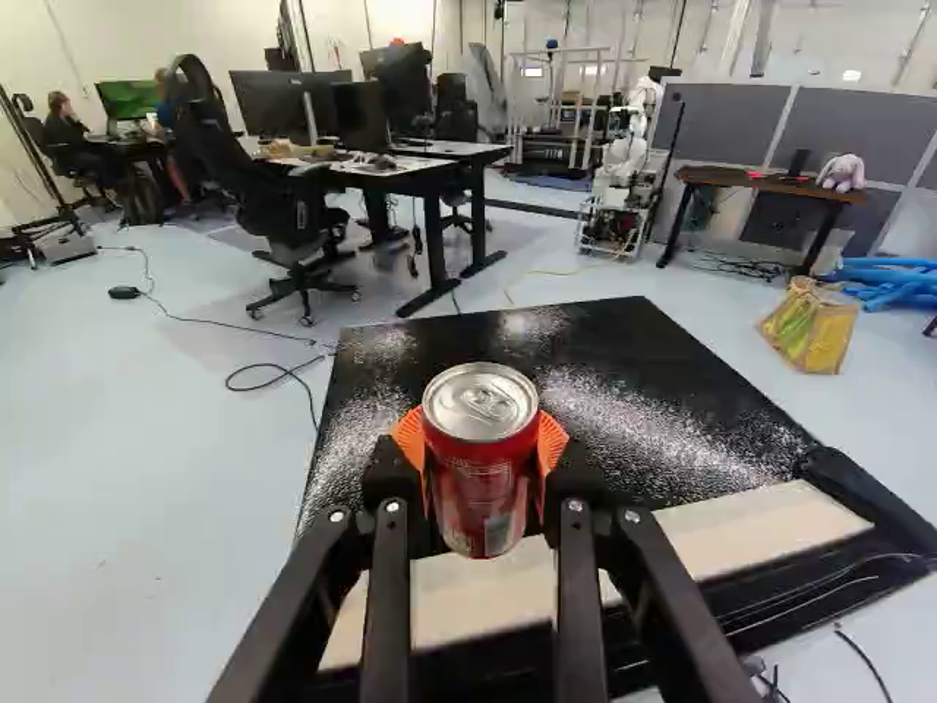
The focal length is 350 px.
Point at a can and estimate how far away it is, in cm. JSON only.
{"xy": [479, 406], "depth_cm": 17.0}
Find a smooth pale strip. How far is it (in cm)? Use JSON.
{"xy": [466, 599], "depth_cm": 22.6}
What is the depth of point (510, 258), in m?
2.903
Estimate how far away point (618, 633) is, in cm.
22.4
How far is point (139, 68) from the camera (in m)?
3.752
